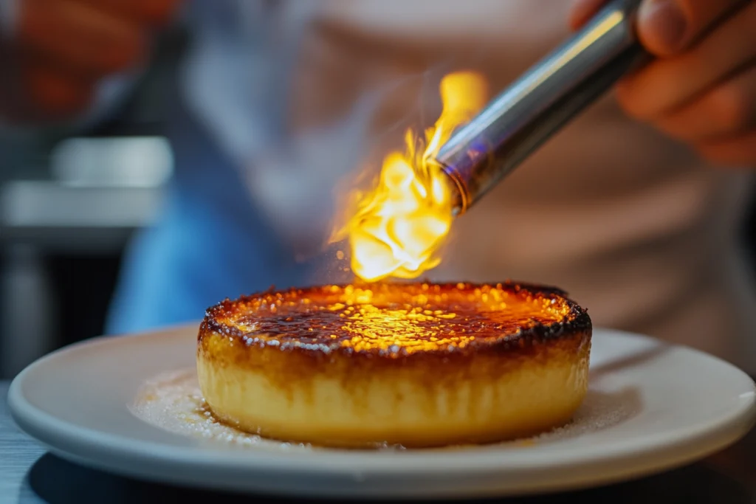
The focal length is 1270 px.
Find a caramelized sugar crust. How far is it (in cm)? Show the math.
Location: (397, 362)
Edge pixels: (197, 365), (588, 358)
Apparent span = √((588 - 197)² + (365 - 358)²) = 391 px
True span ≈ 10.2 cm
Distance from the camera = focal length · true span / apparent span = 1270 · 10.2 / 391 = 33.1 cm
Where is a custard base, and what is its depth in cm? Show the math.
Location: (394, 395)
Edge pixels: (203, 395), (585, 391)
Apparent span = √((585 - 203)² + (395 - 391)²) = 382 px
True span ≈ 9.7 cm
Distance from the camera = focal length · true span / apparent span = 1270 · 9.7 / 382 = 32.2 cm
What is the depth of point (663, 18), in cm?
39.1
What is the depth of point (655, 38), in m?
0.396
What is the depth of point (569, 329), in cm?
34.3
